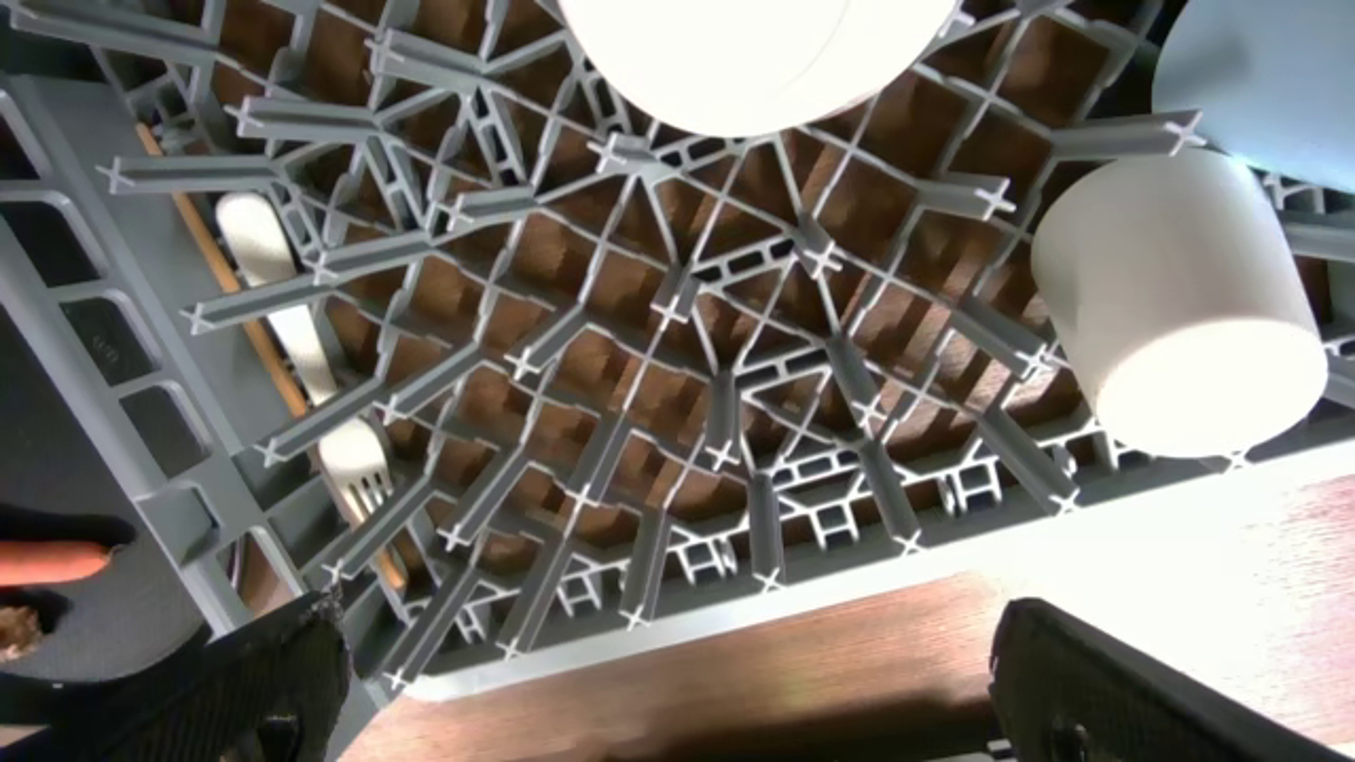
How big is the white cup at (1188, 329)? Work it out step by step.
Real span ≈ 10.2 cm
Edge pixels: (1119, 162), (1239, 449)
Span in the image = √((1239 − 1119)² + (449 − 162)²) = 311 px
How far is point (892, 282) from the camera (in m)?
0.290
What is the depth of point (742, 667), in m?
0.380
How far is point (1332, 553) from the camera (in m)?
0.331
